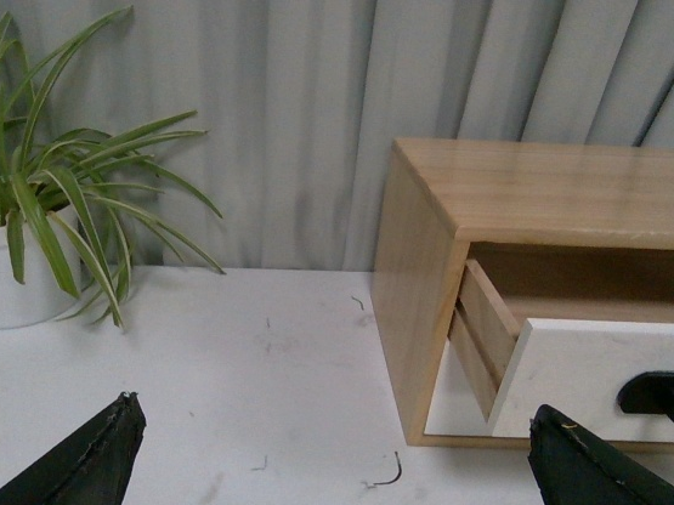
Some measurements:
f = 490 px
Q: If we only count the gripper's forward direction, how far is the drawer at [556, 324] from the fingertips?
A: 125 millimetres from the fingertips.
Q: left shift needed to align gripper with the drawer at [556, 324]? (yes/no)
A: no
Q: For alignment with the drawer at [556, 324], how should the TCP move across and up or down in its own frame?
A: The gripper should go 128 millimetres to the right and 63 millimetres down.
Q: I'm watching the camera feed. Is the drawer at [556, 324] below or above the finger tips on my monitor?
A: In the picture, the drawer at [556, 324] is above the finger tips.
